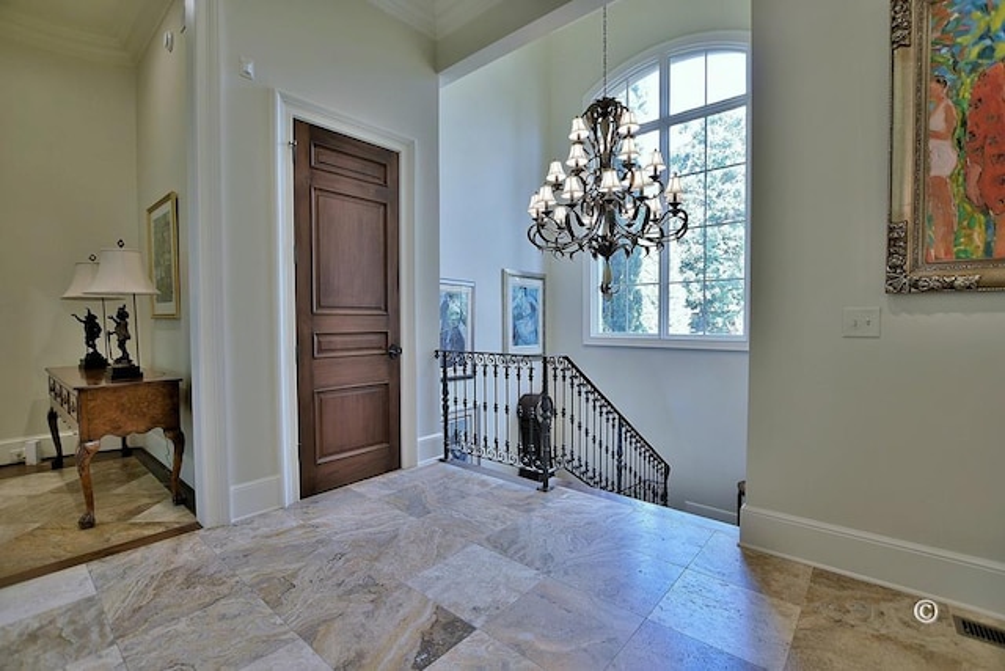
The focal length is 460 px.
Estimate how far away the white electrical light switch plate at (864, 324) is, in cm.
204.1
